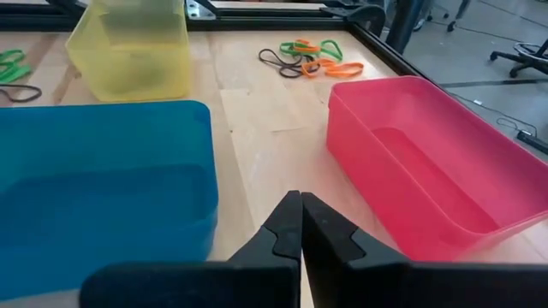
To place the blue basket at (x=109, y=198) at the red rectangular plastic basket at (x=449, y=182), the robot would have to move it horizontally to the right in the image.
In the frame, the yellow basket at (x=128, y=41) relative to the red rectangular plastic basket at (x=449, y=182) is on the left.
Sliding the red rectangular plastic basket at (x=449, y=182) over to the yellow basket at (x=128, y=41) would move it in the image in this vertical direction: up.
